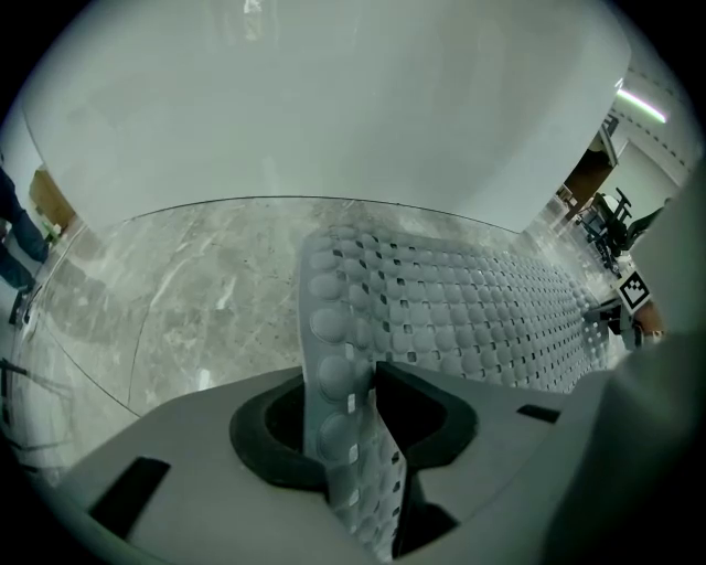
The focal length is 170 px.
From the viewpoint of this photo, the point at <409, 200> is 10.6 in away.
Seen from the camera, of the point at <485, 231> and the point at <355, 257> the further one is the point at <485, 231>.
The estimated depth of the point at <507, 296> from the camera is 7.9 in.
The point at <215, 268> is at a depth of 6.7 in.
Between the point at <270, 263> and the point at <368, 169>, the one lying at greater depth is the point at <368, 169>.
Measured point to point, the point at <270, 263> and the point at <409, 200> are 9.7 in apart.
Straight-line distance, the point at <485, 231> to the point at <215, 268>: 18.5 in.
